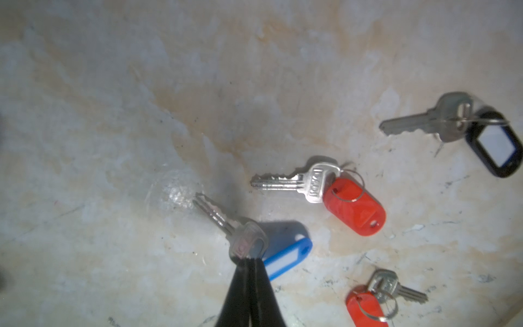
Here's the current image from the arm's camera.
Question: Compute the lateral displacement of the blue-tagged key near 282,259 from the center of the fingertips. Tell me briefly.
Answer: Just about 17 mm to the right.

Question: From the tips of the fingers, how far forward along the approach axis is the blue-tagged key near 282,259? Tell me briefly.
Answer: Estimated 17 mm.

